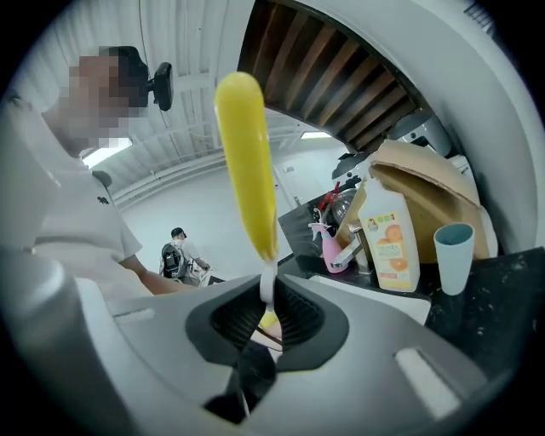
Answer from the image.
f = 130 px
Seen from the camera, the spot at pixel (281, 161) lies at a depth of 2.96 meters.
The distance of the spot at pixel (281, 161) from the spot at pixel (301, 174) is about 0.60 meters.
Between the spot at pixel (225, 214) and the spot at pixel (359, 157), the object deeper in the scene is the spot at pixel (225, 214).
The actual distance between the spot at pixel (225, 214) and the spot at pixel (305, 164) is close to 2.29 meters.
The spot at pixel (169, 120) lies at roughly 1.19 meters from the camera.
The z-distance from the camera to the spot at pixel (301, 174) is 3.05 meters.
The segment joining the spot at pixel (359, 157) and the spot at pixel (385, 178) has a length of 1.18 meters.
